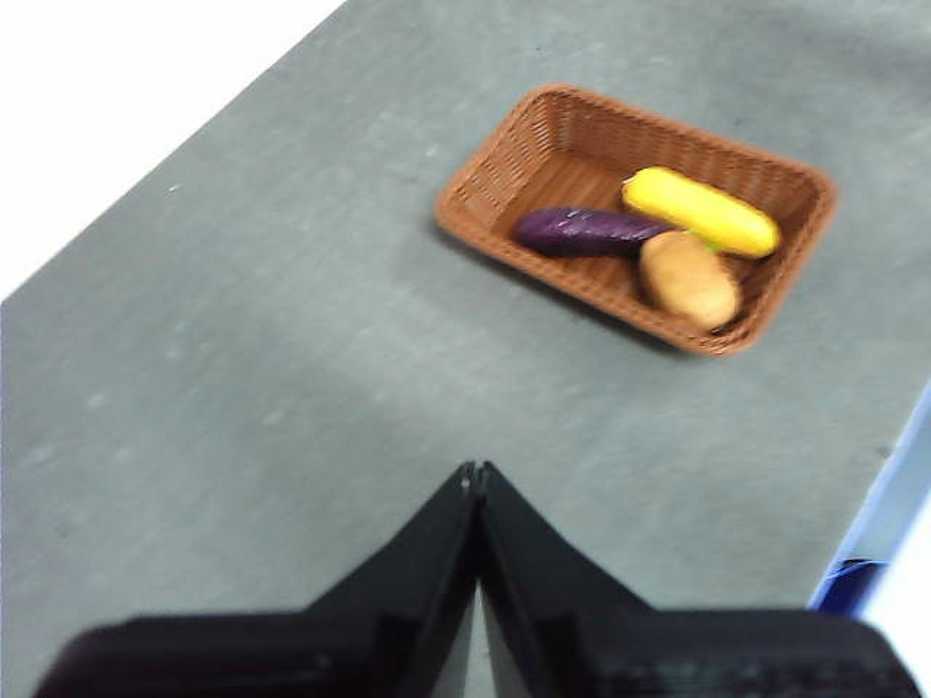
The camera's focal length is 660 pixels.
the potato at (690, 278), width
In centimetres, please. 9.4
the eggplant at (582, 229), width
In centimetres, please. 4.0
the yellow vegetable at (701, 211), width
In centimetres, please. 4.5
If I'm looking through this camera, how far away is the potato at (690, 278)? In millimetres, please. 512
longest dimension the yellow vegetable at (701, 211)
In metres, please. 0.138
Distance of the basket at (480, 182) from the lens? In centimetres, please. 61.2
